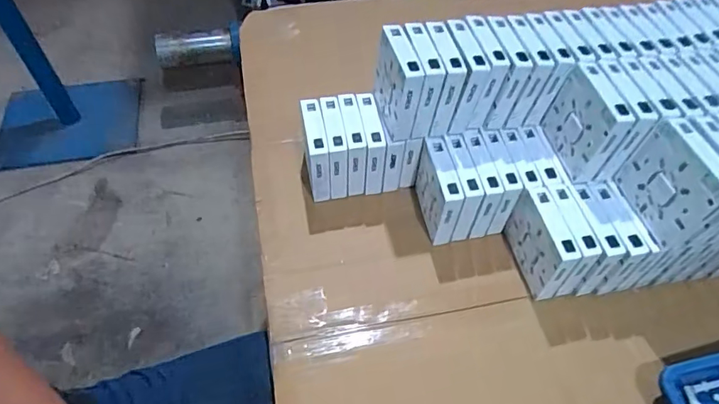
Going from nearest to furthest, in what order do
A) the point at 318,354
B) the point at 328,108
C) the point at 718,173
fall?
the point at 718,173 < the point at 318,354 < the point at 328,108

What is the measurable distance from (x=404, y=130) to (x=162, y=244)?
1097 mm

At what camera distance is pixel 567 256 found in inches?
17.86

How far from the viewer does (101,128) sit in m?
1.65

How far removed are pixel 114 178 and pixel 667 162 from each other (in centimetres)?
150.7

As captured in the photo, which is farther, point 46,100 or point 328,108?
point 46,100

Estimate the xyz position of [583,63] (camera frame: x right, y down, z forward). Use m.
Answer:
(0.220, -0.137, 0.482)

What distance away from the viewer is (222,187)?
5.033ft

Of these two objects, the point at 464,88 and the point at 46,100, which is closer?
the point at 464,88

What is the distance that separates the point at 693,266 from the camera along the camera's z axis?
505 millimetres

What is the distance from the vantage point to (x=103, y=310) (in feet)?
4.17

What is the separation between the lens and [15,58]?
1.58 metres

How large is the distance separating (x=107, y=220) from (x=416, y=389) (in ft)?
4.23

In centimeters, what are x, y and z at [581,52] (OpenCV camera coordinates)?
(22.5, -15.2, 49.7)

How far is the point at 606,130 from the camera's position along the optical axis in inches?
17.62

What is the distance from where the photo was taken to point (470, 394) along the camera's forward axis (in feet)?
1.52

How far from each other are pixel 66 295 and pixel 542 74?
51.14 inches

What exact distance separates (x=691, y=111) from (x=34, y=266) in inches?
60.07

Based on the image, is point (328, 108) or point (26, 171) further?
point (26, 171)

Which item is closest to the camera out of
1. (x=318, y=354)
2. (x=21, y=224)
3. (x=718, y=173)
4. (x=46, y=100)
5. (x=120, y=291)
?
(x=718, y=173)

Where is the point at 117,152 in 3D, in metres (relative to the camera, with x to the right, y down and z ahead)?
(-0.773, -0.159, 1.560)

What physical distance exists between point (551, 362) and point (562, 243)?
0.12 metres

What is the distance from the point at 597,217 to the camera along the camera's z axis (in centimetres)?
47.6
